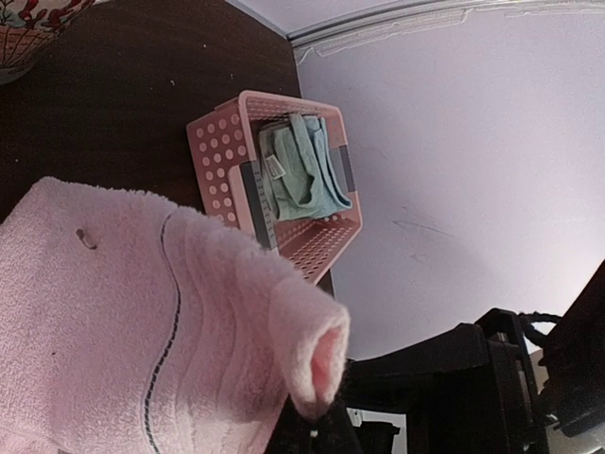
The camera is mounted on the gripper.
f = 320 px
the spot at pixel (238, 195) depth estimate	0.286 m.
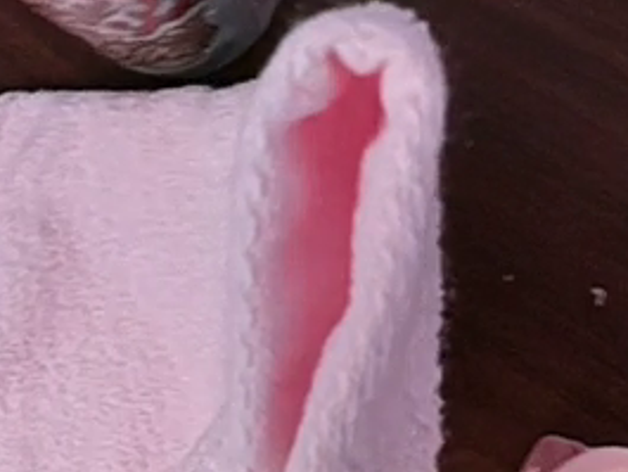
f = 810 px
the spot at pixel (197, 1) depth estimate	0.206 m.
